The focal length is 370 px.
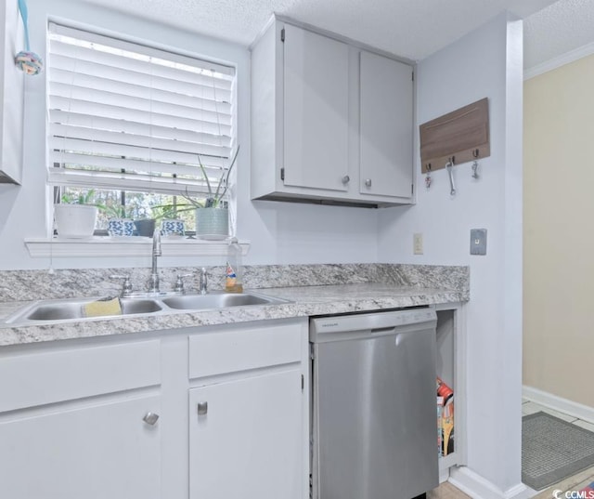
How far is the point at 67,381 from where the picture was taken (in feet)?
3.51

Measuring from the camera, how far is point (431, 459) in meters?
1.64

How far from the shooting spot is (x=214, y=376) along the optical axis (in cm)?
127

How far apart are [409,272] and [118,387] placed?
5.34 feet

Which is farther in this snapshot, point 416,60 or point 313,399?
point 416,60

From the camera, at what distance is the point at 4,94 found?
4.17 feet

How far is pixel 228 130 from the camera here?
2074mm

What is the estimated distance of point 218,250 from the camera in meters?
1.97

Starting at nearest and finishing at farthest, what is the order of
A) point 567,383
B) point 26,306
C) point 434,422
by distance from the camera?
point 26,306 < point 434,422 < point 567,383

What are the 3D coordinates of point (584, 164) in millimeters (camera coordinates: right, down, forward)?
(1910, -561, 2445)

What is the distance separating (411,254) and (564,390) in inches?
60.4

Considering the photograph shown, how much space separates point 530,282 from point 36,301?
311 centimetres

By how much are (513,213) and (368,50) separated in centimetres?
116

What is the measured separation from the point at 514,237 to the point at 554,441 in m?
1.36

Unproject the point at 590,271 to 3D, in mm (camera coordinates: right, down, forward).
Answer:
(1915, 145, 2398)

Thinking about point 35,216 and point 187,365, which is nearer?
point 187,365

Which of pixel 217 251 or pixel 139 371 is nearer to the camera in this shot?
pixel 139 371

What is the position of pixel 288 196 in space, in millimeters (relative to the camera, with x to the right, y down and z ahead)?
(-49, -291, 2025)

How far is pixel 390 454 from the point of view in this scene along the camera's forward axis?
5.02 feet

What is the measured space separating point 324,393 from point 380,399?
0.86 feet

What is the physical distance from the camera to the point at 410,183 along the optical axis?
216 centimetres

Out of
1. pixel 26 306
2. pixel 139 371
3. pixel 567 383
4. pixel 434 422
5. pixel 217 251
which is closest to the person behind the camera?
pixel 139 371

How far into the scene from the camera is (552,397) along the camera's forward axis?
2594 mm
